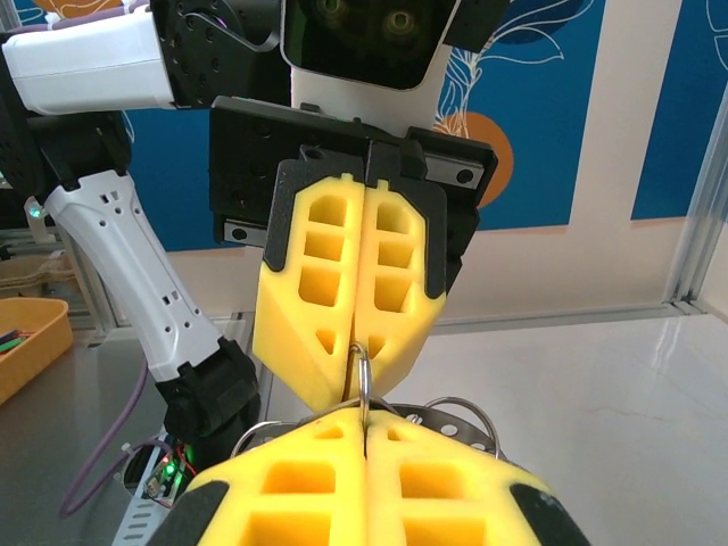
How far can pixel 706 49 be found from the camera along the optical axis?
0.631 meters

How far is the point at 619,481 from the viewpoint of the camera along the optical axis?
0.461 metres

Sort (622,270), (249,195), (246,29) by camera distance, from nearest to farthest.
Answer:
(249,195) → (246,29) → (622,270)

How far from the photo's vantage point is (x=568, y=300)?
0.819 m

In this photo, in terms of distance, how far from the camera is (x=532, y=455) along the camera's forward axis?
0.494m

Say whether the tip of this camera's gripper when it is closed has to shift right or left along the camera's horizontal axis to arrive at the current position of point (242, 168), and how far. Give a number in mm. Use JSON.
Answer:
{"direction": "left", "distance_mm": 42}

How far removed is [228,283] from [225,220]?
0.613m

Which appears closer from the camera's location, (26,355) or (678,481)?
(678,481)

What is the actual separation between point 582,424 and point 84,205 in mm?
572

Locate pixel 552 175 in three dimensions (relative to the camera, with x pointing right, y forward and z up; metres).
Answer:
(0.301, 0.703, 0.154)

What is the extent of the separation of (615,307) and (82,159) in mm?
841

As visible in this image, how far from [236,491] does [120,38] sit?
0.299 m

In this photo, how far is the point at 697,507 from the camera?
43.2 cm

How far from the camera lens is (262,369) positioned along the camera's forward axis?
642 mm

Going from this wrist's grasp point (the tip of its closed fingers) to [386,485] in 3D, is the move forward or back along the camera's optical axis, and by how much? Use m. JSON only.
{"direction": "back", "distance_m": 0.030}

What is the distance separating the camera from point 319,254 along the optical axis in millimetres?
123

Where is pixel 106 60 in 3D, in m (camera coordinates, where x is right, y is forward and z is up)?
(-0.162, 0.281, 0.135)

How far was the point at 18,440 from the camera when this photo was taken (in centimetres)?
53.9

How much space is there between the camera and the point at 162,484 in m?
0.464

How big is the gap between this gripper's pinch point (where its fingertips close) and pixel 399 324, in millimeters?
31

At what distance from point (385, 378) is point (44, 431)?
0.617 meters

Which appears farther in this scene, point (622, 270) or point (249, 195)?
point (622, 270)

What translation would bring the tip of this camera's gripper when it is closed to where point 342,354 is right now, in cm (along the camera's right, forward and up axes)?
(-0.6, 1.4, 1.4)

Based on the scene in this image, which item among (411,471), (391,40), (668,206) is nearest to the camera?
(411,471)

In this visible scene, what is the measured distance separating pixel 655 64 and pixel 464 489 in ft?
2.535

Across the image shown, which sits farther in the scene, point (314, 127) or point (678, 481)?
point (678, 481)

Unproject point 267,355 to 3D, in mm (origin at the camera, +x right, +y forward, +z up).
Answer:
(-25, 119, -22)
